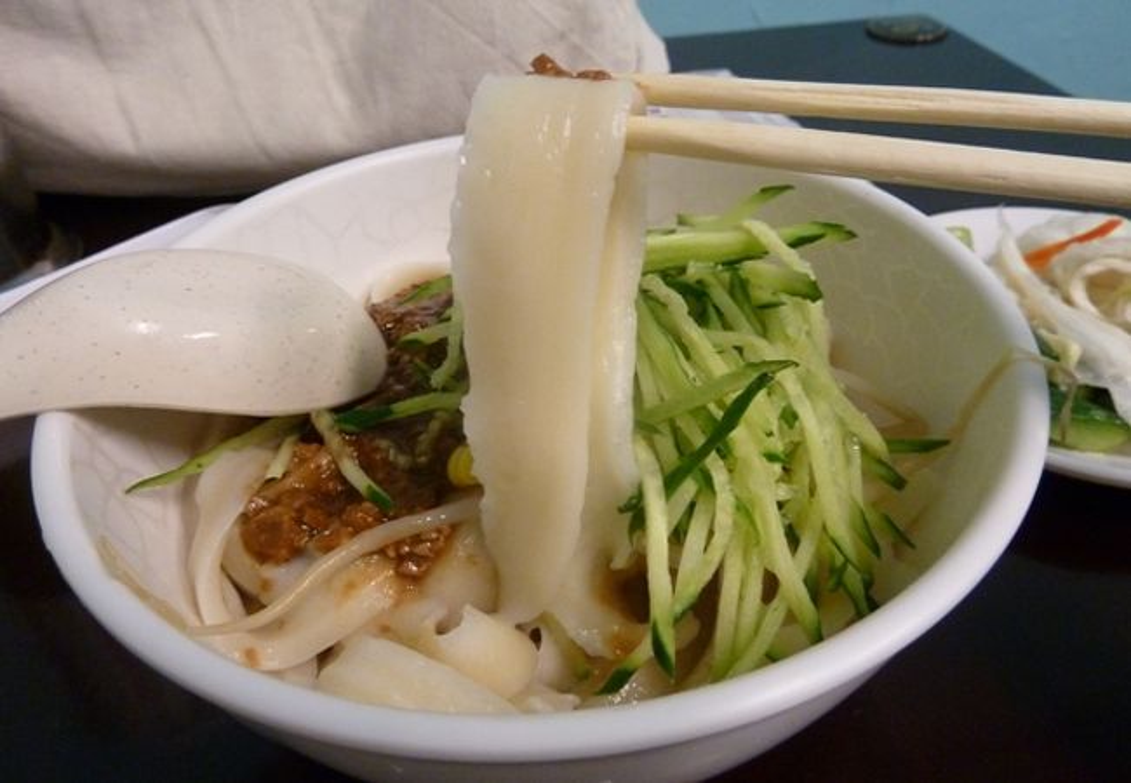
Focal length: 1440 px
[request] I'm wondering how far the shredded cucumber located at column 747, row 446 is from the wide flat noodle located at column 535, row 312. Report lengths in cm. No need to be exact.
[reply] Estimated: 5 centimetres.
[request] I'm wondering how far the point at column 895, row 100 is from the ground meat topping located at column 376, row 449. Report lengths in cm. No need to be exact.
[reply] Estimated: 12 centimetres.
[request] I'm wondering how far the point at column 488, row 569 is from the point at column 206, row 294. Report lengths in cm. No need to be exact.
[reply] Estimated: 8 centimetres.
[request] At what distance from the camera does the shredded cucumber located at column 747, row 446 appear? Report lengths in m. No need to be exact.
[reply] Estimated at 0.26 metres.
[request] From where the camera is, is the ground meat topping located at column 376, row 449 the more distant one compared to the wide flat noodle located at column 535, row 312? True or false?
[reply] true
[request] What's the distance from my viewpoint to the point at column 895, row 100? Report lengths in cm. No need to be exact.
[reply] Its depth is about 24 centimetres.
